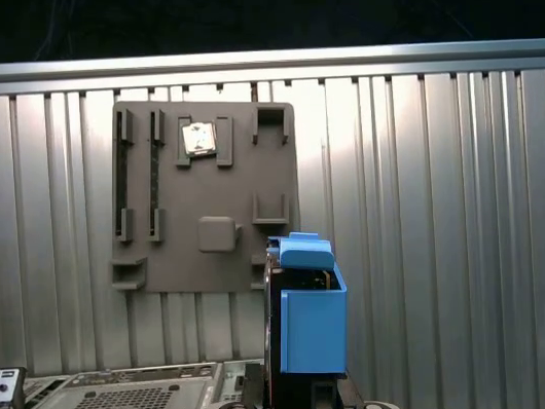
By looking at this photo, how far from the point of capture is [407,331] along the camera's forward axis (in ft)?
1.556

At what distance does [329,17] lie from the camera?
4.469 ft

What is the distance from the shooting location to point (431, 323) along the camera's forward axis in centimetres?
47.6

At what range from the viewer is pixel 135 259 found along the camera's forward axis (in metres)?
0.438

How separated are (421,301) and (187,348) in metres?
0.282

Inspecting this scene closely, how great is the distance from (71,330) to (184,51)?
1085 mm

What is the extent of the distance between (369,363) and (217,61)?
0.399 meters

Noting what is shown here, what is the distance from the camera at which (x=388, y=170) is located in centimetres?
48.4

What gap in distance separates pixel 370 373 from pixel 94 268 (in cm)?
34.7

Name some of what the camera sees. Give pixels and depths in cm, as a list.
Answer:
- disk [314,328]: 11.9 cm
- grey holder plate [206,197]: 46.8 cm
- ribbed metal table [461,228]: 48.3 cm

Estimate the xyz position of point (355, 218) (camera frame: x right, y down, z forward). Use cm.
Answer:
(9.8, 1.7, 48.0)

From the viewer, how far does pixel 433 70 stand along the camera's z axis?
0.489 metres

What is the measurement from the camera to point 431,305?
18.77 inches

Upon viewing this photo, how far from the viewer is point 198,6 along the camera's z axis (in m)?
1.347

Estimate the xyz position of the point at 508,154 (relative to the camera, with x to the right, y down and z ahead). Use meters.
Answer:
(0.286, -0.060, 0.489)

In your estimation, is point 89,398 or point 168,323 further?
point 168,323

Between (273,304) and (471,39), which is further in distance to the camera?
(471,39)
